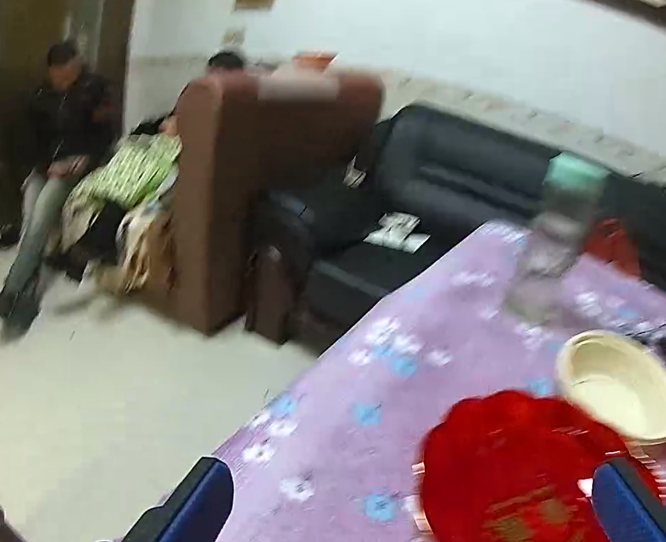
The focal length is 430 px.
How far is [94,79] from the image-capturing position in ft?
5.983

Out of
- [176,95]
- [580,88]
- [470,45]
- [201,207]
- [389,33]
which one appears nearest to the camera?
[201,207]

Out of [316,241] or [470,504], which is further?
[316,241]

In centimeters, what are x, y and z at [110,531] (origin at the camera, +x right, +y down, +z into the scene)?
(-62.8, 63.4, 86.3)

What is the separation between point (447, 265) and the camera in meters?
0.586

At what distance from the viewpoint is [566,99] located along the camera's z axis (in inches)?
58.88

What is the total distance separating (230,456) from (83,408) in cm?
124.2

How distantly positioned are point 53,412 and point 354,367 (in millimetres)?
1312

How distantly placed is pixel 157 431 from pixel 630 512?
133.1 centimetres

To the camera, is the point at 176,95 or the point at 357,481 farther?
the point at 176,95

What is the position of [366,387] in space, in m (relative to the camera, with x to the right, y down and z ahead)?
(0.028, 0.099, 0.355)

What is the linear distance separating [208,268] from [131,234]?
390mm

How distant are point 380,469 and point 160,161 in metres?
1.663

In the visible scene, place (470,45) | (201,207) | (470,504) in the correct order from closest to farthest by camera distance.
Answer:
(470,504) → (201,207) → (470,45)

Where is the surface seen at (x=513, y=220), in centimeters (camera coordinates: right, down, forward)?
(65.5, -20.2, 147.5)

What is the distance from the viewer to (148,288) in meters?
1.569

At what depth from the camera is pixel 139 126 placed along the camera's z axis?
91.82 inches

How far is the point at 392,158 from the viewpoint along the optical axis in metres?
1.671

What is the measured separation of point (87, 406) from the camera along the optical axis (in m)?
1.213

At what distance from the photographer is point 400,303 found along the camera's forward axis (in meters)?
0.478

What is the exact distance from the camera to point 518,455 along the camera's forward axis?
270 mm

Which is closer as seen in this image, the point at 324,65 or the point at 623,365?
the point at 623,365

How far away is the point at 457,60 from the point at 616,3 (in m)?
0.765
